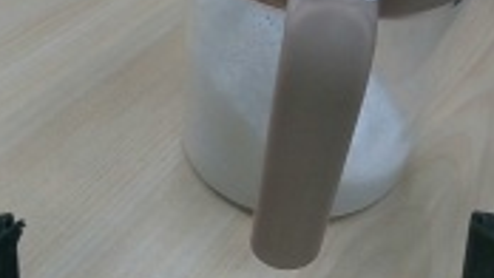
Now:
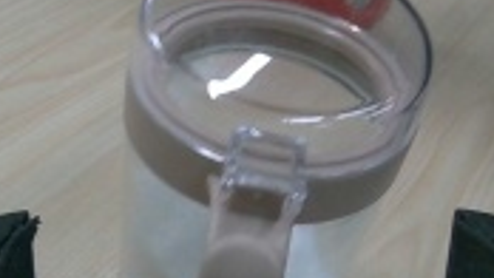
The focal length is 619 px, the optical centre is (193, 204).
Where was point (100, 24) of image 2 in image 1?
out of view
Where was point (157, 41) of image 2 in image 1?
out of view
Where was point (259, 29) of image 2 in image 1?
out of view
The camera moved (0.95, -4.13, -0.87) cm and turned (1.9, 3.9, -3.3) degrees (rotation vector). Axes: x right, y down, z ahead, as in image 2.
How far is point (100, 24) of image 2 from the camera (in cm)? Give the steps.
Same point in image 1: out of view, so can't triangulate
Depth: about 34.4 cm
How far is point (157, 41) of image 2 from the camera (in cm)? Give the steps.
Same point in image 1: out of view, so can't triangulate
Depth: about 16.4 cm
